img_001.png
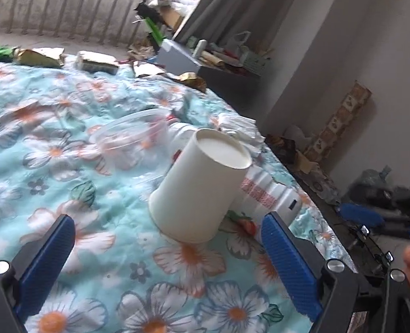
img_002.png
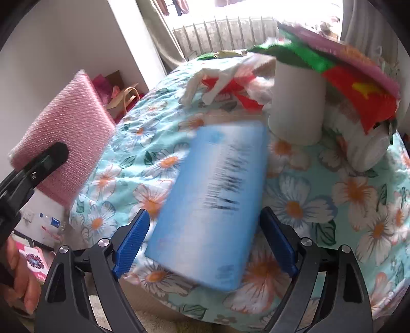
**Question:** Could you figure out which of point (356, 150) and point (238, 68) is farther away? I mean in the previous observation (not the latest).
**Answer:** Point (356, 150).

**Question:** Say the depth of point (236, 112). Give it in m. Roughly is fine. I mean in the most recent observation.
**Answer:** 0.2 m.

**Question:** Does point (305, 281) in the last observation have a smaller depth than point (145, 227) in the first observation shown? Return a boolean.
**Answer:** True

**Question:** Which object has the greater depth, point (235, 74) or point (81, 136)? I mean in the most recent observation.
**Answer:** Point (235, 74).

